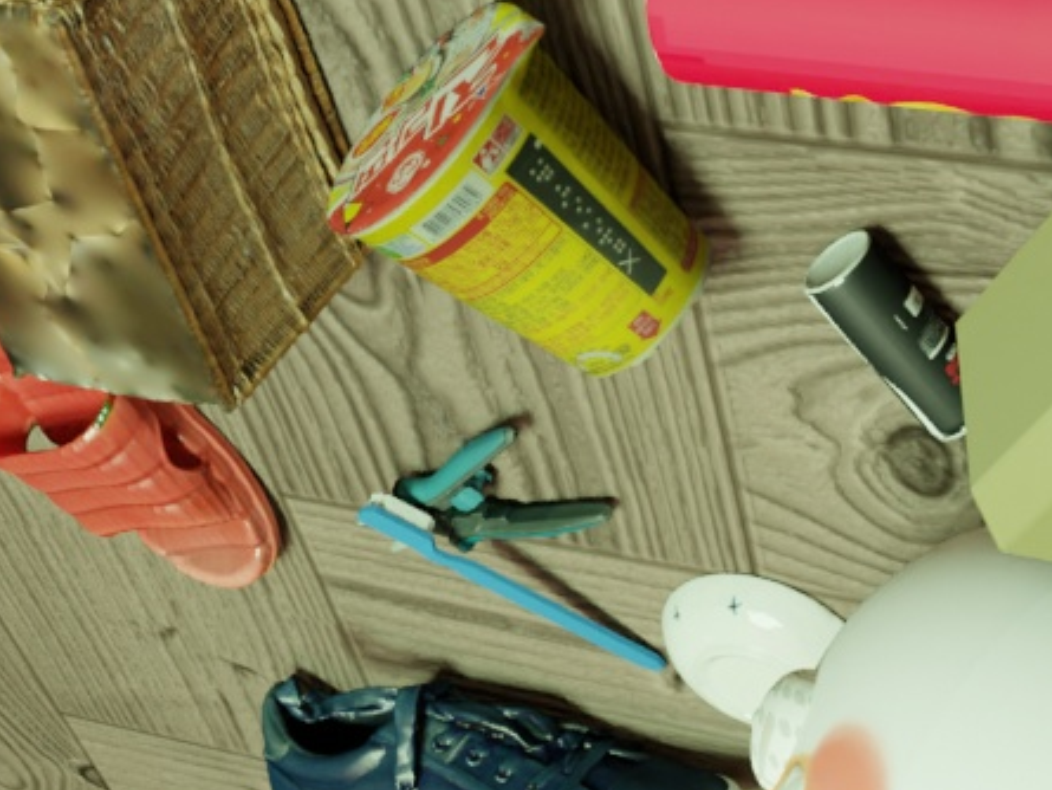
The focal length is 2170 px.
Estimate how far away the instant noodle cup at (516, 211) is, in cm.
77.9
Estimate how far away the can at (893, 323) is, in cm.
79.7
